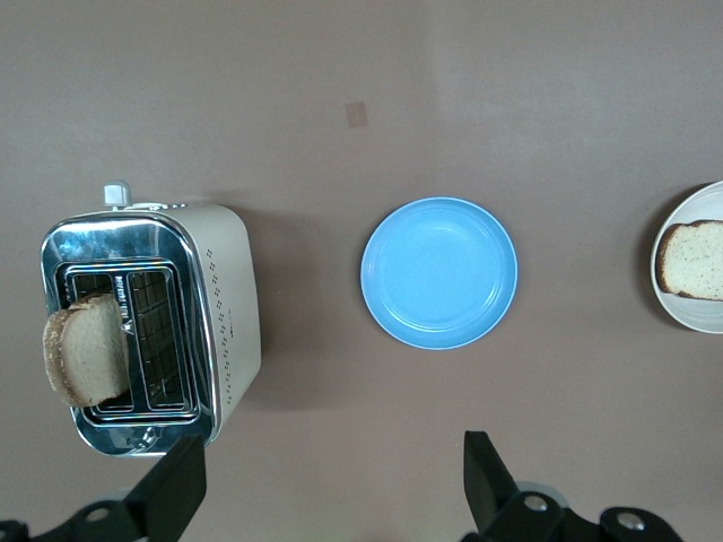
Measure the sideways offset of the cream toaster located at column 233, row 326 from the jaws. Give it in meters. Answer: 0.134 meters left.
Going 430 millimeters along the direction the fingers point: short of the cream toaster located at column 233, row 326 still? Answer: No.
